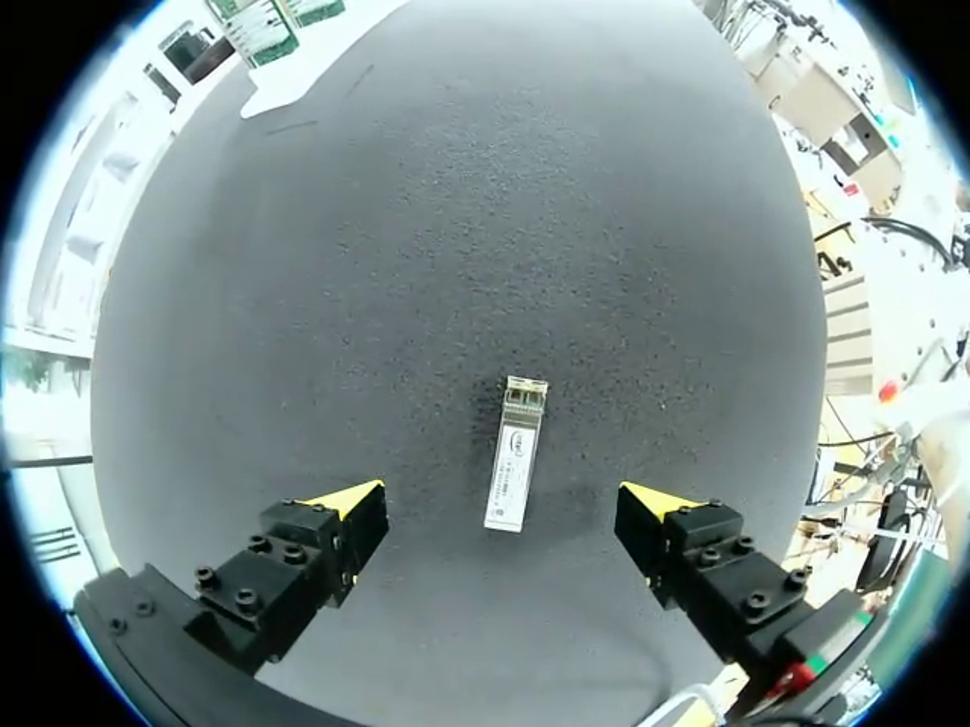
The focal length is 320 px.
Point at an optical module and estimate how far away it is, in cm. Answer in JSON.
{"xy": [516, 456], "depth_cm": 10.8}
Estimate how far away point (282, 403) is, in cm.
11.9
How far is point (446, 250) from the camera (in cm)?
12.4
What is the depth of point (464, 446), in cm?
11.7
